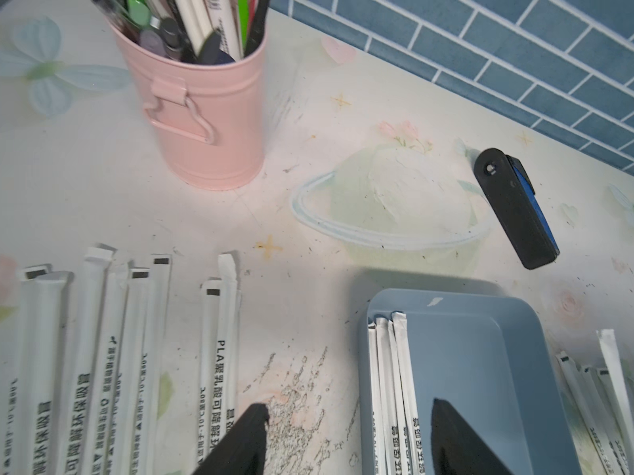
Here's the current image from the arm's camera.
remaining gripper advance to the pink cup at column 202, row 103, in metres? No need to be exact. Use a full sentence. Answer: Along where the gripper points, the separation between its tips and the pink cup at column 202, row 103 is 0.13 metres.
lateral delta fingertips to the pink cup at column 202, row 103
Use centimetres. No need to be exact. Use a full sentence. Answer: The TCP must translate sideways to align with the pink cup at column 202, row 103, by 9 centimetres to the left.
